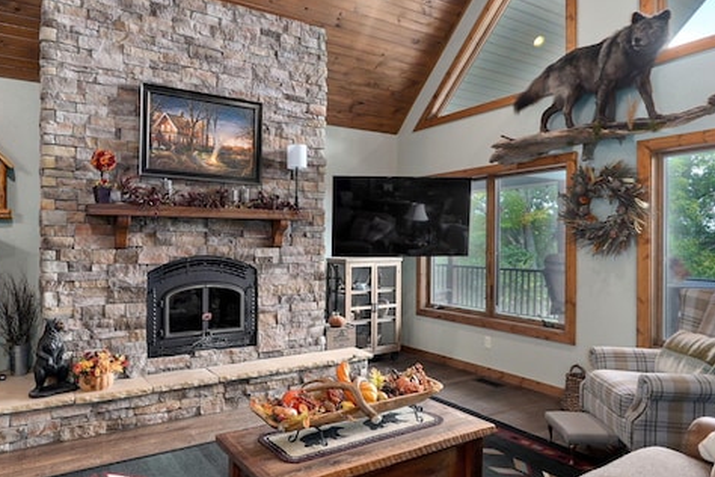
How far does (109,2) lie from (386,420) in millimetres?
3608

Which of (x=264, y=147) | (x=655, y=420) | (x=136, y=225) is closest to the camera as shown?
(x=655, y=420)

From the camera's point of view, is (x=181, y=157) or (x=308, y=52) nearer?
(x=181, y=157)

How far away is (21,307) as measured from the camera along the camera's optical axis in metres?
3.92

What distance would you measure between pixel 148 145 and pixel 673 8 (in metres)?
4.25

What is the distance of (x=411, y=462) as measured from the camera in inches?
90.2

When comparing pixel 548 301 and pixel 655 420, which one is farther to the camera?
pixel 548 301

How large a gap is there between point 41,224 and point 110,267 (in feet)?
1.88

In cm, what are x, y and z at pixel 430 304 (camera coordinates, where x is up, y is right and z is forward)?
(-81, 88, 609)

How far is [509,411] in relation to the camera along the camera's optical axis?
4.15 m

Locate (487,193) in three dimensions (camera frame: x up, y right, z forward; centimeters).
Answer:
(48, 140, 547)

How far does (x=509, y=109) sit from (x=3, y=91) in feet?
15.5

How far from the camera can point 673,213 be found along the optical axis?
405cm

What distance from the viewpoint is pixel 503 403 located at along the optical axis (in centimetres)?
435

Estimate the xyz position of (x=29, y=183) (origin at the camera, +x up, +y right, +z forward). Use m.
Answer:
(0.49, -2.92, 4.12)

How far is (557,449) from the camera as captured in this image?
338 centimetres

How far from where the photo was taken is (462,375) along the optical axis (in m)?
5.24

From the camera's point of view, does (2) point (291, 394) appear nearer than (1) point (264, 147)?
Yes

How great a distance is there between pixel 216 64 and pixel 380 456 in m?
3.47

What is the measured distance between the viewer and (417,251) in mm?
5009

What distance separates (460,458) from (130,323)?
264 cm

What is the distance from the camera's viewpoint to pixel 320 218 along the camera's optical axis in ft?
15.7

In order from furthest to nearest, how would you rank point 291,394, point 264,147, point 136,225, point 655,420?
point 264,147, point 136,225, point 655,420, point 291,394
